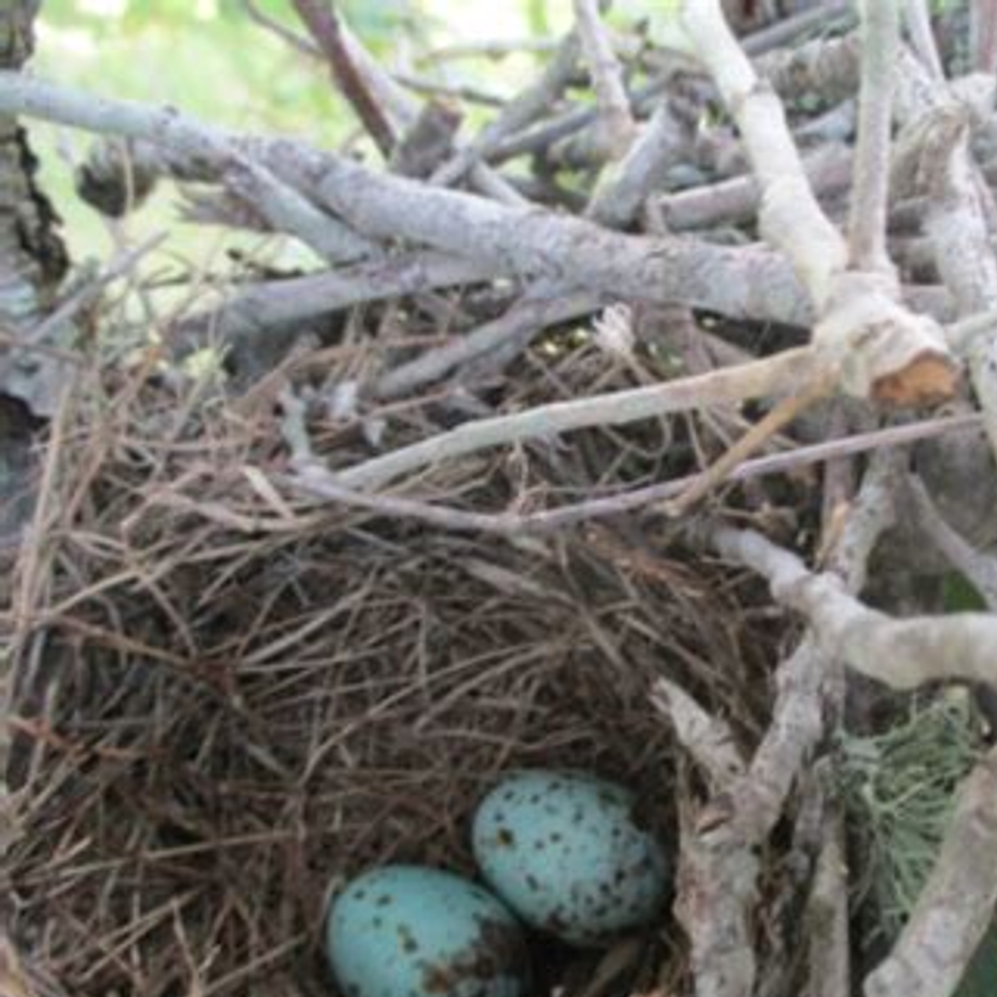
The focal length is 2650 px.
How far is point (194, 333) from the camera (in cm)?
26.9
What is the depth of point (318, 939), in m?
0.281
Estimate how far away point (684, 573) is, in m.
0.258
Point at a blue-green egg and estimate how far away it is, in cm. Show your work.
Location: (569, 855)
Edges: (482, 802), (660, 911)
Size in the image = sqrt((660 - 482)^2 + (911 - 802)^2) = 209 px
Real size: about 2.2 cm
Distance from the camera = focal length * real size / size in the image = 2650 * 2.2 / 209 = 27.9 cm
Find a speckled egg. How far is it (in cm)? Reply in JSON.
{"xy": [427, 955], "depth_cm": 27.2}
